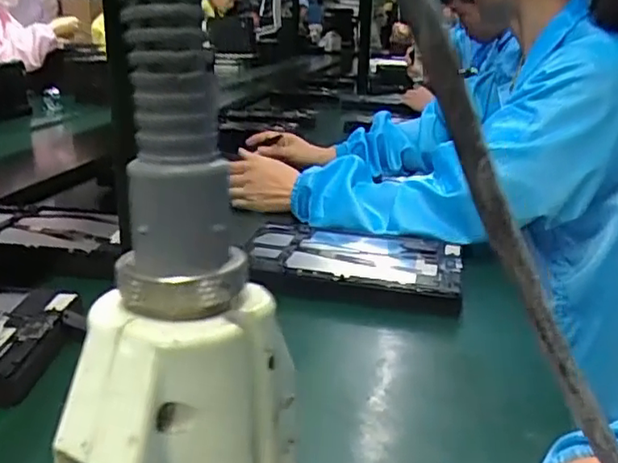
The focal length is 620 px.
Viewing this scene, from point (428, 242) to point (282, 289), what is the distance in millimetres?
197

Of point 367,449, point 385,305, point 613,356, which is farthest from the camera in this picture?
point 613,356

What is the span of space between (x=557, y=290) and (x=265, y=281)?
17.02 inches

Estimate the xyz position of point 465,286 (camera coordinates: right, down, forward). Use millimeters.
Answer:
(154, 54, 604)

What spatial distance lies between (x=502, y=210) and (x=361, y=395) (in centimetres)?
34.4

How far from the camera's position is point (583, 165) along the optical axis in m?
0.71

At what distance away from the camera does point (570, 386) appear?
18.4 cm

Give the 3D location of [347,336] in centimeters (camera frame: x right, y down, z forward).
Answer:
(3.5, 9.6, 56.2)

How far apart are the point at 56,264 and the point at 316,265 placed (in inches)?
11.34

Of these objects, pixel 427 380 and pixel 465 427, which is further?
pixel 427 380

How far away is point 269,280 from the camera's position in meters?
0.62

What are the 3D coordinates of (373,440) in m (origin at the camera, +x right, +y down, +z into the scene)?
(0.044, 0.143, 0.422)

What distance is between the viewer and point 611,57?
0.73m

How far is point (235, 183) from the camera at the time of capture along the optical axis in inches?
34.40

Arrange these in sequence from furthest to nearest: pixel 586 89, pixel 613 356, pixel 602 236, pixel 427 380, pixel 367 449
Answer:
pixel 613 356, pixel 602 236, pixel 586 89, pixel 427 380, pixel 367 449

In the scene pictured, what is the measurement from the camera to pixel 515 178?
703 mm

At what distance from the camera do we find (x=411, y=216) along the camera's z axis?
0.74 m

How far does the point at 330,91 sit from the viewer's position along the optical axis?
6.928ft

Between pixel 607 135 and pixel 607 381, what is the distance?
0.40 metres

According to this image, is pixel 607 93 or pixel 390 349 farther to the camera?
pixel 607 93

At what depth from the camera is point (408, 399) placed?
469mm

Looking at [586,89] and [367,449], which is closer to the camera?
[367,449]

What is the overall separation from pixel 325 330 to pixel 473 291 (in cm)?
15.0
